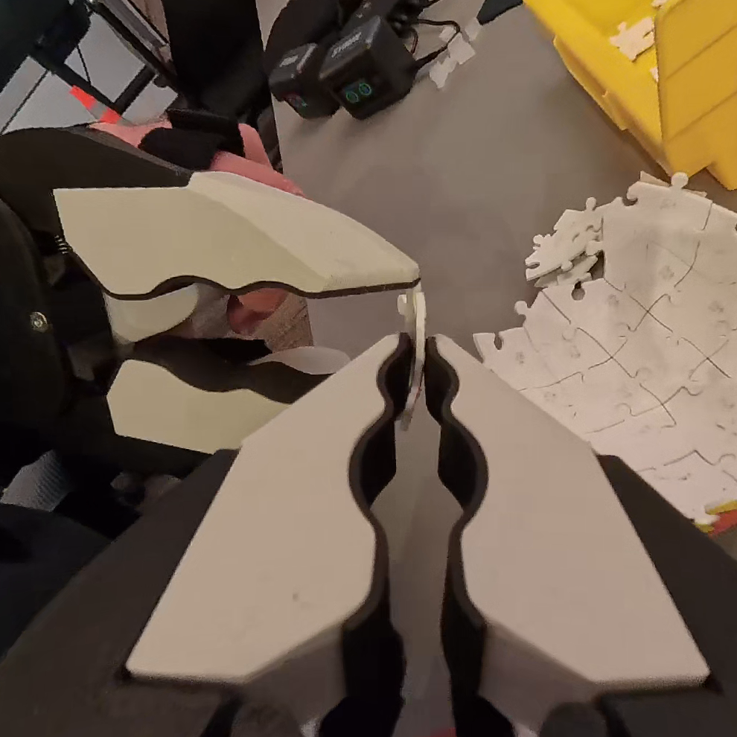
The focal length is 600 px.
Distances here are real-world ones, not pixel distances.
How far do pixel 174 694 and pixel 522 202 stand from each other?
351 millimetres

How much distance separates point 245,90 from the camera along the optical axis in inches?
86.36

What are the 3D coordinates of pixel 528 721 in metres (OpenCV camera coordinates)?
(0.020, 0.043, 0.068)

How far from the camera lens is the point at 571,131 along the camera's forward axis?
0.37 m

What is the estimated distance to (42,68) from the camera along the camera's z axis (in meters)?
3.65

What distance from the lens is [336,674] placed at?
0.07 metres

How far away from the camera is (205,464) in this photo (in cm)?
9.4

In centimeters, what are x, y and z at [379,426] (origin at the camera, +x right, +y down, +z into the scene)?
(0.3, 1.0, 10.1)

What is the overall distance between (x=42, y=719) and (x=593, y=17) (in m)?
0.44

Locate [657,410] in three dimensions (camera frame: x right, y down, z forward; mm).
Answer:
(115, 17, 225)

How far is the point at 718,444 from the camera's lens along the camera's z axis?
8.00 inches

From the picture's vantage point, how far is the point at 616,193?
0.31 metres

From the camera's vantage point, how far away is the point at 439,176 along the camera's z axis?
455 mm

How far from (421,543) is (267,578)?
0.22 m

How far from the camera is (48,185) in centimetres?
16.0
